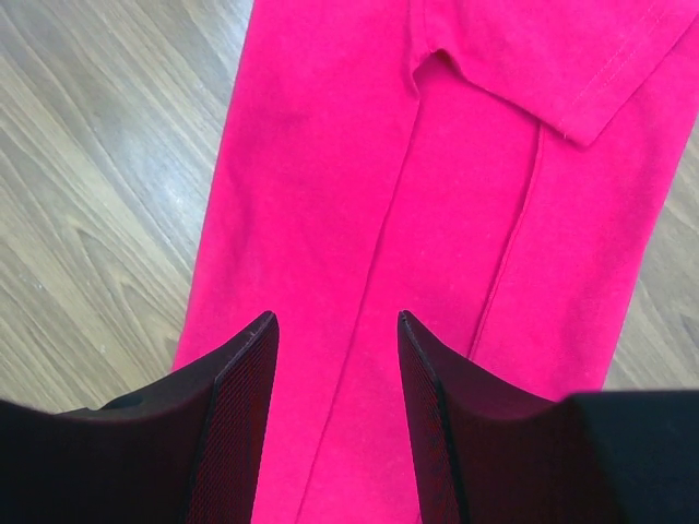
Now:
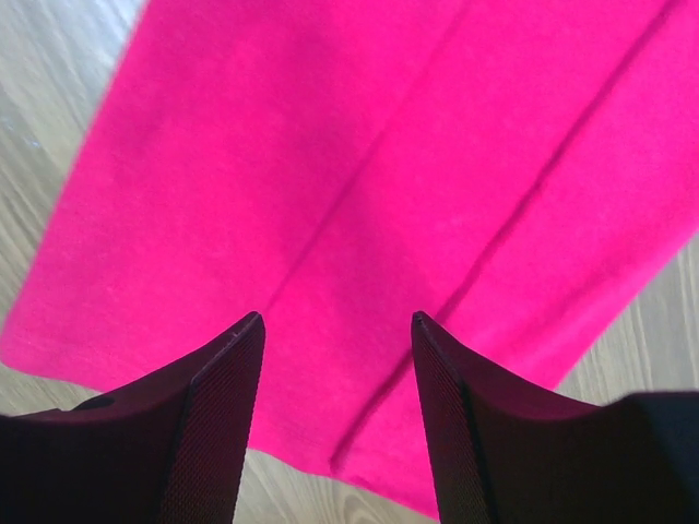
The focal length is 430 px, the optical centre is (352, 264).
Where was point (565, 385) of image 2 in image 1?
hidden
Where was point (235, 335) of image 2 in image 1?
on the gripper
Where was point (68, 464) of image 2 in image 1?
on the gripper
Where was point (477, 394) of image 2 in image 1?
on the gripper
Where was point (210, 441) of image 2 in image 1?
on the gripper
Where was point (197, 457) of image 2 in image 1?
on the gripper
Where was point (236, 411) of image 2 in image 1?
on the gripper
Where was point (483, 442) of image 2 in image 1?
on the gripper
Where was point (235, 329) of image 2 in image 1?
on the gripper
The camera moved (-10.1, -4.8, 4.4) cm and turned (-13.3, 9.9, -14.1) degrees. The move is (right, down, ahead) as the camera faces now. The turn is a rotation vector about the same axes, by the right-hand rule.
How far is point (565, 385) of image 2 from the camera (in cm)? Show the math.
In image 1: hidden, so can't triangulate
Depth ≈ 24.7 cm
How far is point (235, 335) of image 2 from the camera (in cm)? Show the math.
In image 1: it moves with the camera, so can't triangulate
Depth ≈ 12.0 cm
